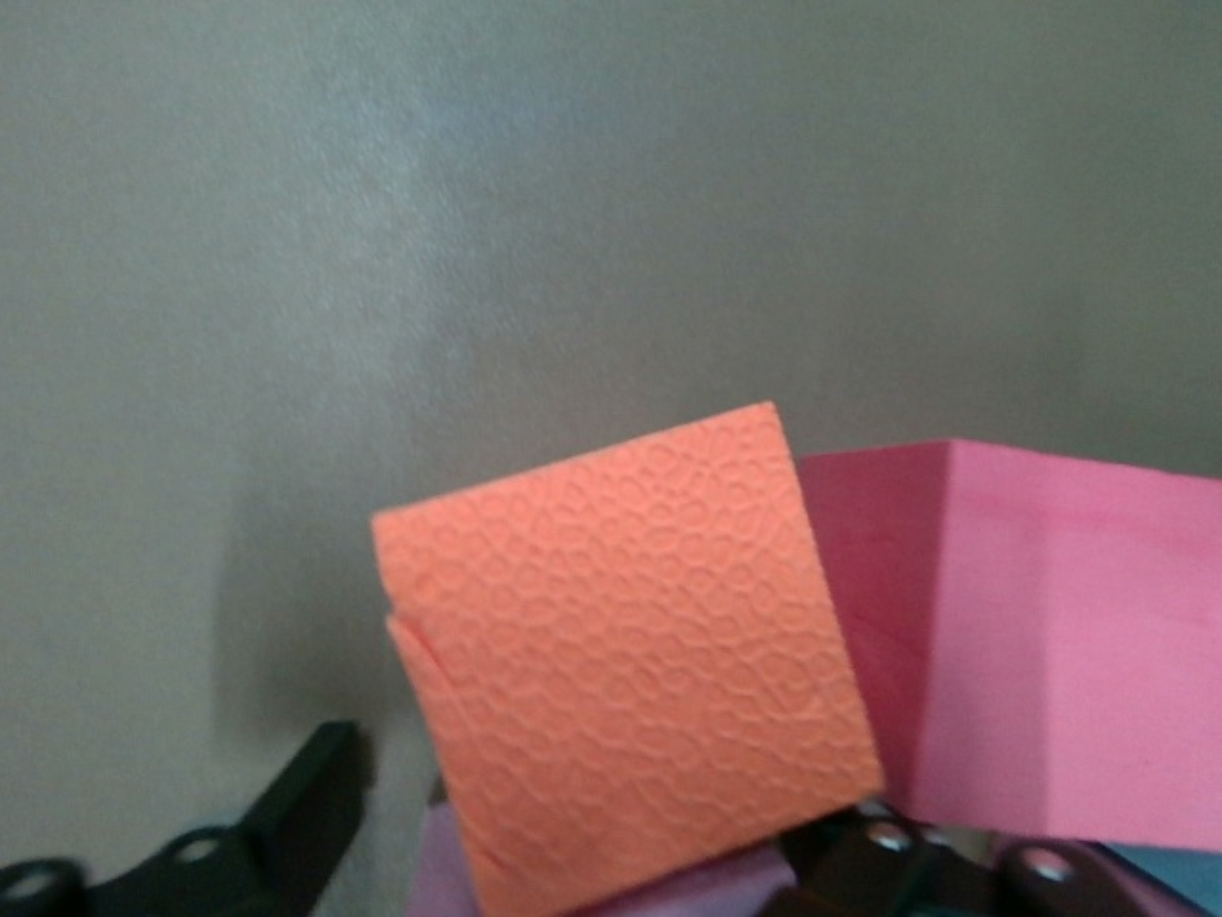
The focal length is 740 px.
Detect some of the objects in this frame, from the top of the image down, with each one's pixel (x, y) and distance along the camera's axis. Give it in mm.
- pink foam block: [1035, 640], 112 mm
- orange foam block: [629, 665], 99 mm
- purple foam block: [442, 887], 130 mm

